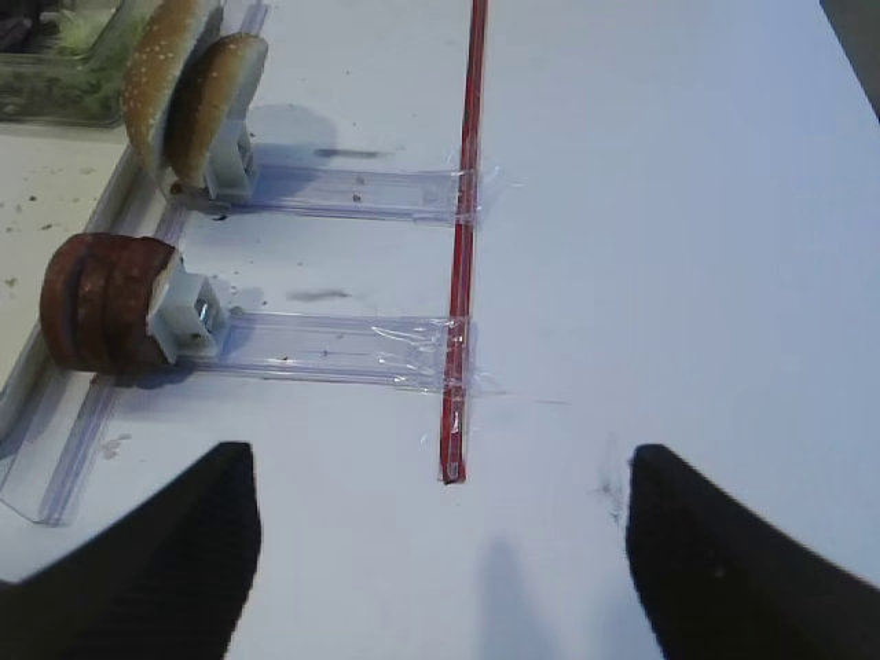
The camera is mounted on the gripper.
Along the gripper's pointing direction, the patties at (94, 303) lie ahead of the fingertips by 6.4 in.
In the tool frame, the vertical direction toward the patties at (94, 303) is down.
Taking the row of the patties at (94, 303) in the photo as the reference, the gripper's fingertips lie below it.
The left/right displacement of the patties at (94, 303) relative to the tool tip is 5.6 in left.
